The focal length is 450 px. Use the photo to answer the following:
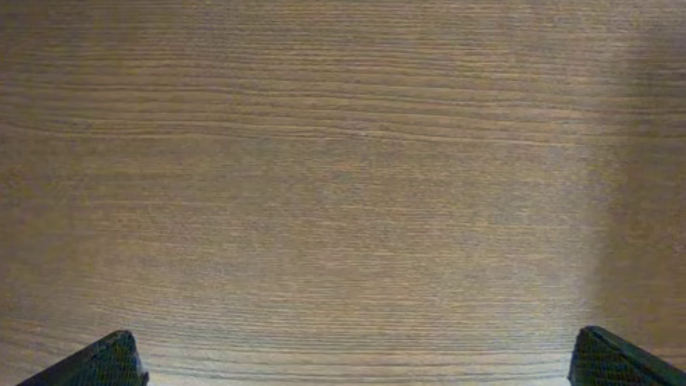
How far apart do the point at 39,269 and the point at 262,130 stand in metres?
0.188

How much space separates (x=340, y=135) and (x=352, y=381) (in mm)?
164

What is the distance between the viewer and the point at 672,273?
27.9 cm

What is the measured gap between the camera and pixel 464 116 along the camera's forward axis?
0.294 meters

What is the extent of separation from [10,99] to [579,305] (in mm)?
416

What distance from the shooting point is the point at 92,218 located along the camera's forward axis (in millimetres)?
322

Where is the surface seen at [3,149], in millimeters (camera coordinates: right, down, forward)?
(-241, -31, 329)

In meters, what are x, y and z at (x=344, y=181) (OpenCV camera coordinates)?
(0.001, -0.007, 0.302)

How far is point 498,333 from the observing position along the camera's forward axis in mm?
291

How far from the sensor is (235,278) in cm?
31.0

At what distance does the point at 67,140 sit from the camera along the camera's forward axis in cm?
32.4

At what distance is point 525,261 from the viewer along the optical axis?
0.289m

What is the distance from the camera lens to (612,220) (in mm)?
283

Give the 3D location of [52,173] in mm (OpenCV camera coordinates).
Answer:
(-205, -14, 325)

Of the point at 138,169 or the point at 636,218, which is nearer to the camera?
the point at 636,218

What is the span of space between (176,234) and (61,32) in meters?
0.165

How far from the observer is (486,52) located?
29.2 cm

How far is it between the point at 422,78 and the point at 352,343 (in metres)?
0.182

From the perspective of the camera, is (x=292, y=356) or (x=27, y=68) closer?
(x=292, y=356)

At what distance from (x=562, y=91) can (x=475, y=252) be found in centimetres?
11.9

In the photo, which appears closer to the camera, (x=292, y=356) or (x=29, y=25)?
(x=292, y=356)
